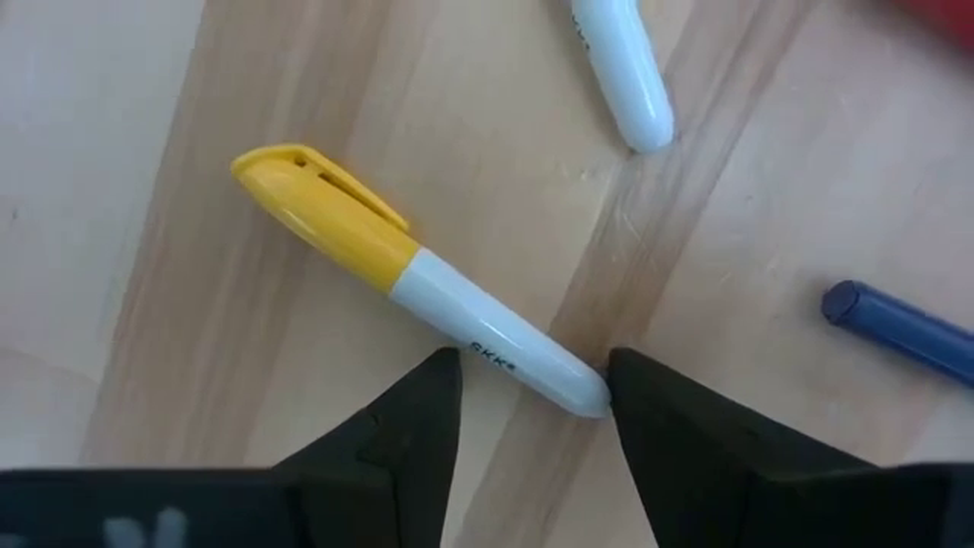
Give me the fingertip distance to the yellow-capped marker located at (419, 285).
Distance is 34 mm.
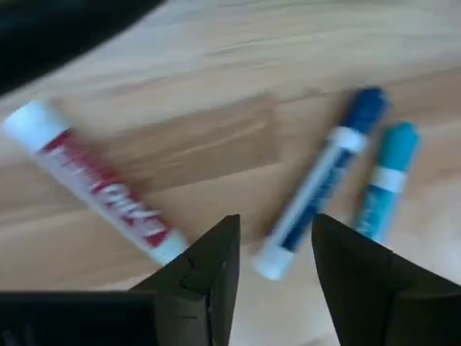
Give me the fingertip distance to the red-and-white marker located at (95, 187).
Distance is 84 mm.
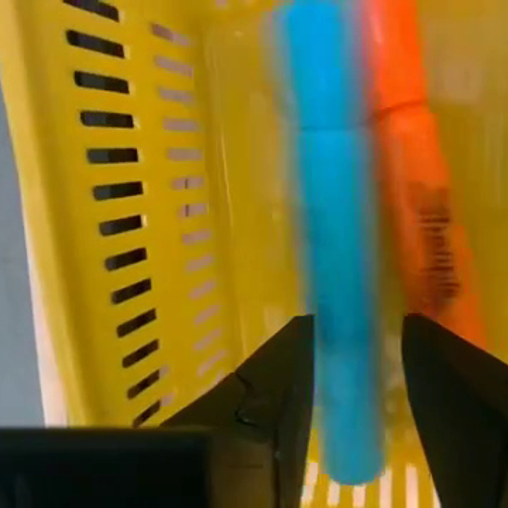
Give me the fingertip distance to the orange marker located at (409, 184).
Distance is 38 mm.
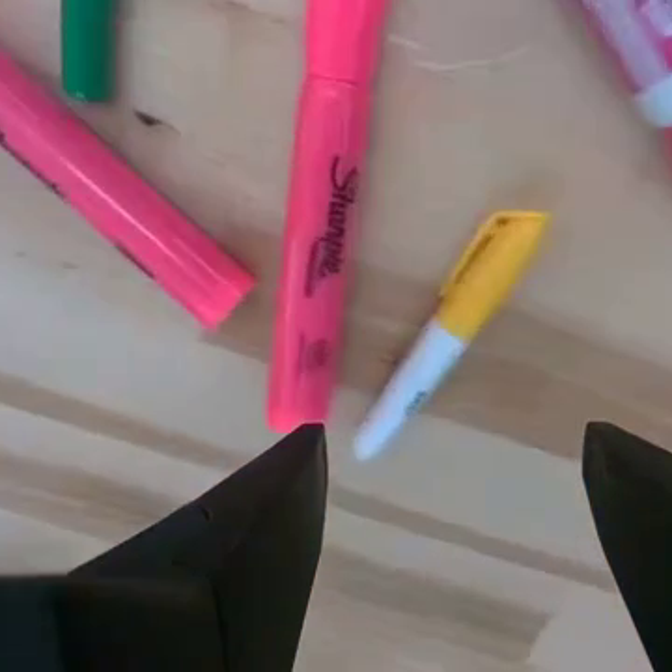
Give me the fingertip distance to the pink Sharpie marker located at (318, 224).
Distance is 66 mm.
